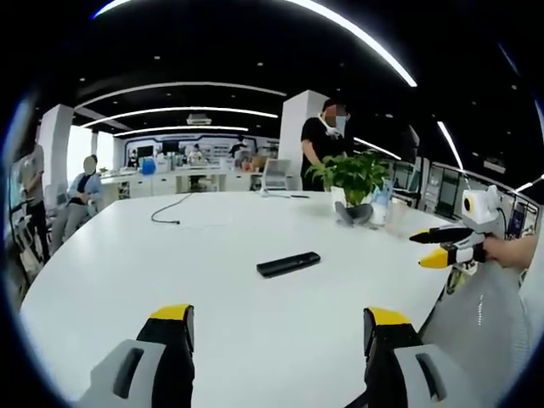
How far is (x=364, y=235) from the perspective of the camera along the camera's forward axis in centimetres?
60.1

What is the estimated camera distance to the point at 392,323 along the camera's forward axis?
71 millimetres

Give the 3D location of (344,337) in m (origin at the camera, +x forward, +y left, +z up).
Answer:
(0.207, -0.089, -0.170)

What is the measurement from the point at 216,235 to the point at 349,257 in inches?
14.91

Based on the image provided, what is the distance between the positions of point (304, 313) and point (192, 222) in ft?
1.60

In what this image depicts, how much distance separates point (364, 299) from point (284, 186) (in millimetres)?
2670

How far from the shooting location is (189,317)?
0.290 feet

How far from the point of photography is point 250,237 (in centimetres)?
50.7

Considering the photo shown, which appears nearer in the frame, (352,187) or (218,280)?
(218,280)

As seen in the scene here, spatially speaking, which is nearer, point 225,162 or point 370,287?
point 370,287

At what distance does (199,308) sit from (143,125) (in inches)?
231.50

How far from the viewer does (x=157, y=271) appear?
0.972 feet

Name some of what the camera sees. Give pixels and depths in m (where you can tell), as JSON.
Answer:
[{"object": "white table", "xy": [170, 255], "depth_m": 0.361}, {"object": "clear cup", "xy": [395, 215]}, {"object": "cable", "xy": [168, 222]}, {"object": "black remote control", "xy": [288, 265], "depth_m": 0.372}, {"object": "potted green plant", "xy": [354, 174], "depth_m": 0.702}]

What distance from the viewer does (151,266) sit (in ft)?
1.00

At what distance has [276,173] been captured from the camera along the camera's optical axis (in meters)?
2.79

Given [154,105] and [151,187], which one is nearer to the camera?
[151,187]

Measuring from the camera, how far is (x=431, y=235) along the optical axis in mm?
268

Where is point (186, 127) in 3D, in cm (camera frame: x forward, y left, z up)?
(434.6, 289.5, 278.7)
